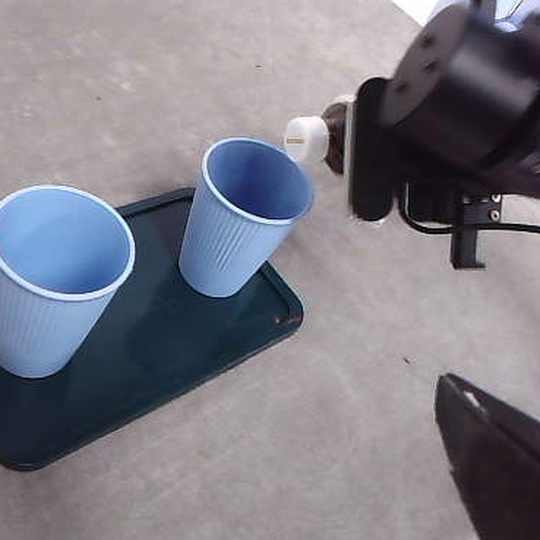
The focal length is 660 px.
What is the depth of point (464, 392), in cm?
11.0
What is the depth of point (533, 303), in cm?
66.7
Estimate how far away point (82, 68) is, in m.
0.675
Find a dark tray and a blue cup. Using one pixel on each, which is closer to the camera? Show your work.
Dark tray: pixel (164, 338), depth ~ 48.9 cm
Blue cup: pixel (60, 248), depth ~ 42.5 cm
Compare the depths: 42.5 < 48.9
Closer to the camera: blue cup
